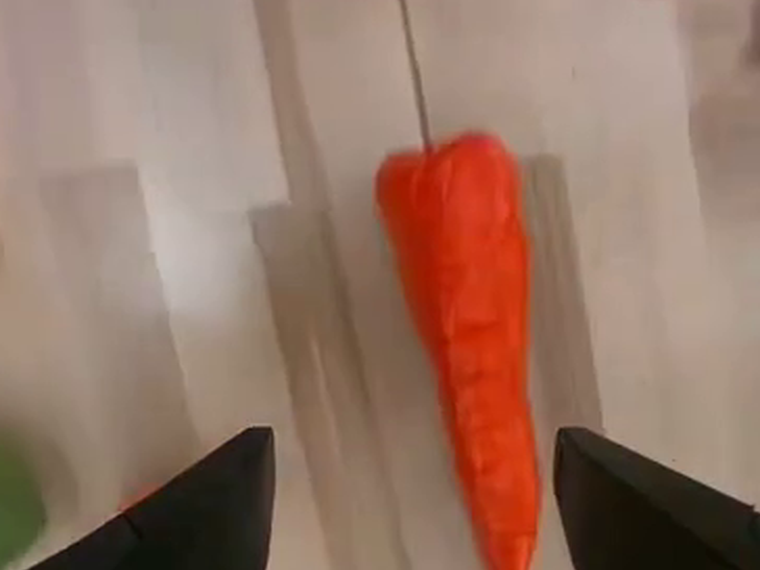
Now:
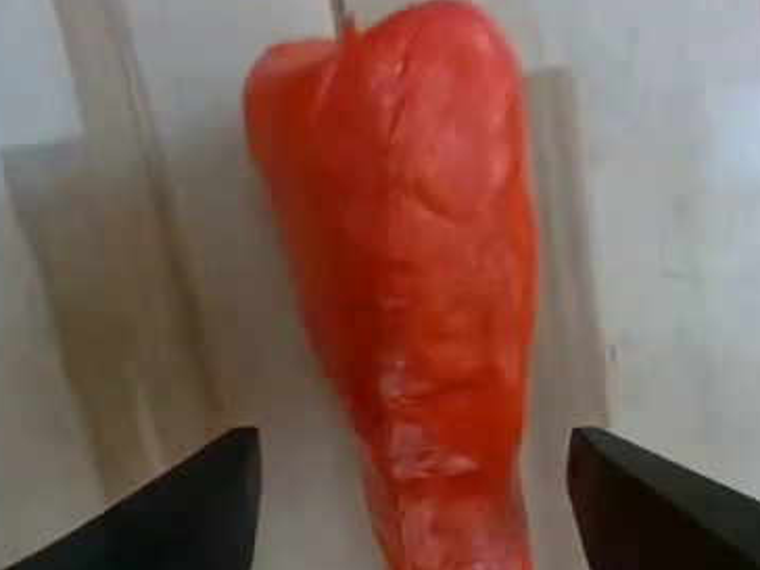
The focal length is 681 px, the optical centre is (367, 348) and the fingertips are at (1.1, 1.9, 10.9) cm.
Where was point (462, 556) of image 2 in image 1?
[496, 452]
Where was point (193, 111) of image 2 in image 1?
[348, 185]
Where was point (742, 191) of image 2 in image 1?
[680, 221]
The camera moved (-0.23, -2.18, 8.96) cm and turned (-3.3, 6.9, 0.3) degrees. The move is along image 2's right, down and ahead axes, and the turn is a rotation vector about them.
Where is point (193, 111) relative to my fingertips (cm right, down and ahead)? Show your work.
Same point in image 1: (348, 185)
Lens distortion: small
Without the rotation = (348, 185) rotated by (3.3, -6.9, -0.3) degrees = (263, 141)
Shift in x = 263 - 193 = 70 px
Pixels from centre = 263 - 367 = -104 px
Depth = (focal length * move right - pixels from centre * move ahead) / shift = (681 * (-0.23) - (-104) * 8.96) / 70 = (-156.63 - (-931.84)) / 70 = 775.21 / 70 = 11.1 cm
Right of the camera = (x - centre x) * depth / focal length = (193 - 367) * 11.1 / 681 = -2.8 cm
Down from the camera = (y - centre y) * depth / focal length = (111 - 348) * 11.1 / 681 = -3.9 cm
Offset = (right, down, depth) - fingertips = (-2.8, -3.9, 11.1) - (1.1, 1.9, 10.9) = (-3.9, -5.8, 0.2) cm
Would closing now pinch that exact spot? no
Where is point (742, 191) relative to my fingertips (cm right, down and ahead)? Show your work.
Same point in image 1: (680, 221)
Lens distortion: small
Without the rotation = (680, 221) rotated by (3.3, -6.9, -0.3) degrees = (588, 185)
Shift in x = 588 - 742 = -154 px
Pixels from centre = 588 - 367 = 221 px
Depth = (focal length * move right - pixels from centre * move ahead) / shift = (681 * (-0.23) - 221 * 8.96) / (-154) = (-156.63 - 1980.16) / (-154) = -2136.79 / (-154) = 13.9 cm
Right of the camera = (x - centre x) * depth / focal length = (742 - 367) * 13.9 / 681 = 7.7 cm
Down from the camera = (y - centre y) * depth / focal length = (191 - 348) * 13.9 / 681 = -3.2 cm
Offset = (right, down, depth) - fingertips = (7.7, -3.2, 13.9) - (1.1, 1.9, 10.9) = (6.6, -5.1, 3.0) cm
Would closing now pinch that exact spot? no
